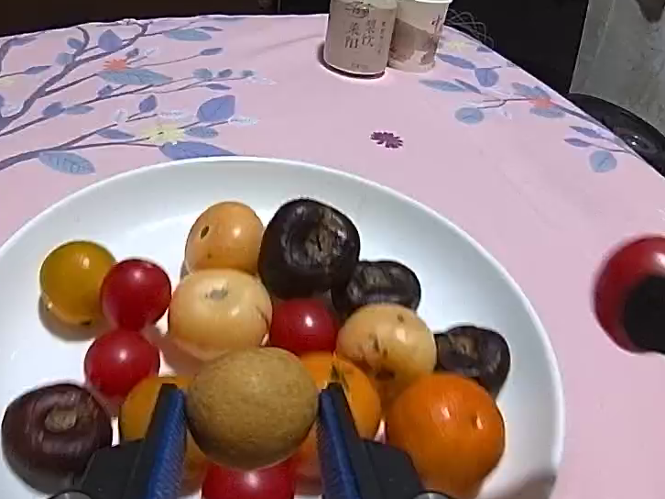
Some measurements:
Could you tell me the width of the tan round fruit @ (255, 402)? Answer in cm. Just the number. 2.7
which is nearer, the tan round fruit @ (255, 402) or the paper cup @ (418, 4) tan round fruit
